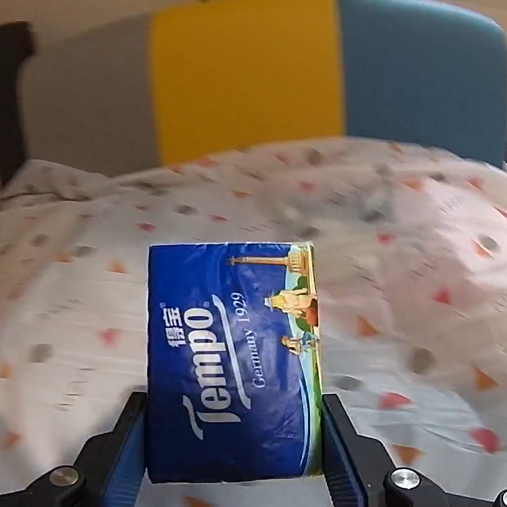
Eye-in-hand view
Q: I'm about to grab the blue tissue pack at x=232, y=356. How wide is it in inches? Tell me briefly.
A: 1.9 in
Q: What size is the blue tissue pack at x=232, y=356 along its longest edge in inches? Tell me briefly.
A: 2.8 in, roughly.
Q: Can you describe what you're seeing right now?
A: My gripper is holding a blue Tempo pack in front of a white cloth patterned with small colourful shapes, with a grey, yellow and blue panel behind it.
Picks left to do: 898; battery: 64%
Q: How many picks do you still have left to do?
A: I have 898 picks left to do.
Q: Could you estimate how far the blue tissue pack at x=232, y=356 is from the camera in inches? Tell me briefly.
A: 4.3 in or so.
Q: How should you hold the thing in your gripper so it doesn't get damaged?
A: Gently, without squeezing too hard.
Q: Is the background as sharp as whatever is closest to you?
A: No, it's blurrier.
